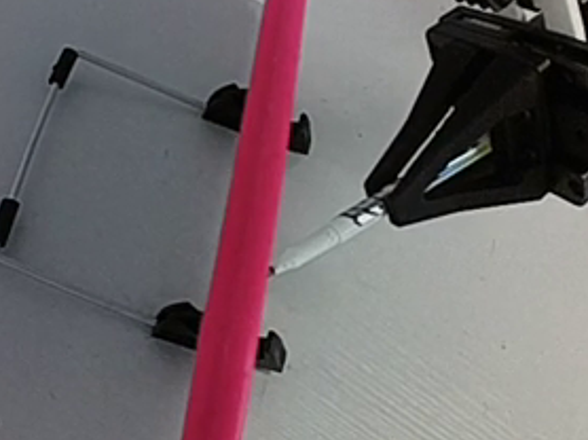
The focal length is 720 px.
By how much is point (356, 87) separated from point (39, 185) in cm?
25.4

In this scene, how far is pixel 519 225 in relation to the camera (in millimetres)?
546

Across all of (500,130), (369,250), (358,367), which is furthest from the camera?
(369,250)

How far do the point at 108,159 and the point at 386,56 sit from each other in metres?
0.257

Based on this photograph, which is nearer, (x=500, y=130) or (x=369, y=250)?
(x=500, y=130)

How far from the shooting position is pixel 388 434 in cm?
41.8

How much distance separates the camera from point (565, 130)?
0.296 meters

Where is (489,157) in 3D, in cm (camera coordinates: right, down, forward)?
(8.8, -2.7, 31.3)

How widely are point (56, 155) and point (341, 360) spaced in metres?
0.212

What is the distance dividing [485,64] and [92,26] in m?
0.289

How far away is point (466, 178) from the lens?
308mm

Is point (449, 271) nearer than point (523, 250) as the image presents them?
Yes

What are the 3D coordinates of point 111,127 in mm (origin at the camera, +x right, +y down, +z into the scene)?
(-115, -58, 440)

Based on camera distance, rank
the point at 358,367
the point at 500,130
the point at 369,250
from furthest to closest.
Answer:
the point at 369,250
the point at 358,367
the point at 500,130

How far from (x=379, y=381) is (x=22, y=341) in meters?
0.211

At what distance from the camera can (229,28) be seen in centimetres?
52.1

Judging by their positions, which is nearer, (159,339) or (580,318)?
(159,339)

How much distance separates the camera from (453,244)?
0.508 metres

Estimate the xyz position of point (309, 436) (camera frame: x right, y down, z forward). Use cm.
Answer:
(1.1, 12.3, 39.8)

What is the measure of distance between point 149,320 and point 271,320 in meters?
0.074

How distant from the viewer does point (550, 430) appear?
46.8cm

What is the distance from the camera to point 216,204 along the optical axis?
44.7 cm

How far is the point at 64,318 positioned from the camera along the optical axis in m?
0.373
